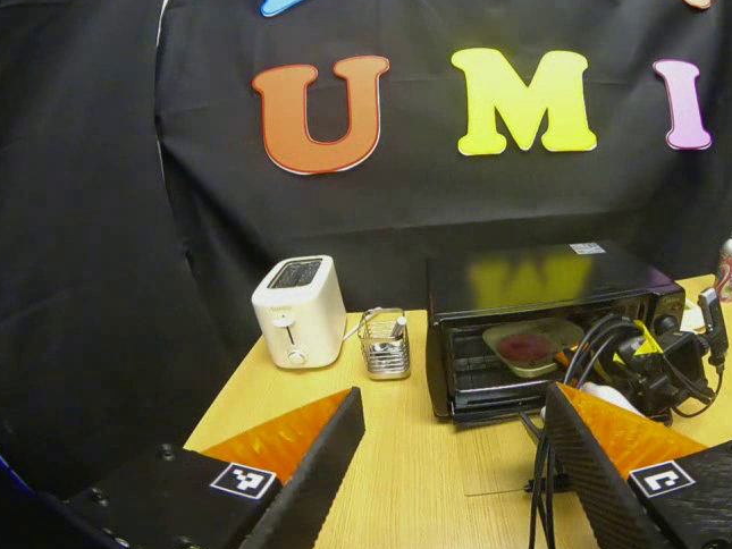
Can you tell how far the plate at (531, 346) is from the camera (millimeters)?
471 mm
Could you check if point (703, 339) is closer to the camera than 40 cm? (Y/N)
Y
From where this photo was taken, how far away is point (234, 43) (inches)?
26.1 in
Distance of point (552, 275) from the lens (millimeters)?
419 mm
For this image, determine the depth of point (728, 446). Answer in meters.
0.050 m
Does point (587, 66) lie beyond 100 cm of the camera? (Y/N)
N
